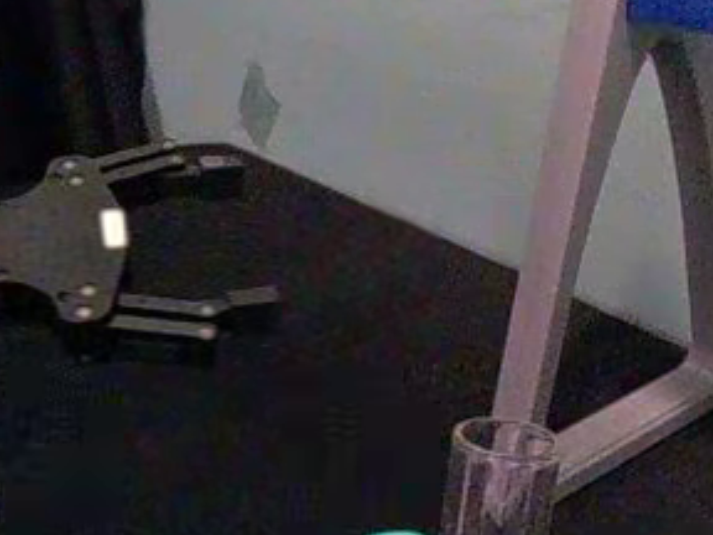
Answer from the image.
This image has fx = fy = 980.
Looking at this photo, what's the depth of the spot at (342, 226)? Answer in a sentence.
From the viewpoint of this photo, the spot at (342, 226) is 0.715 m away.
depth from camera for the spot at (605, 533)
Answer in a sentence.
Relative to the camera, the spot at (605, 533) sits at a depth of 0.396 m.
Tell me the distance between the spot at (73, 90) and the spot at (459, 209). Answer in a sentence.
Measured in 3D, the distance from the spot at (73, 90) to the spot at (459, 209) is 0.472 m.
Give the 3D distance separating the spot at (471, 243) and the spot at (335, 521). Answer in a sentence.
The distance from the spot at (471, 243) to the spot at (335, 521) is 0.292 m.
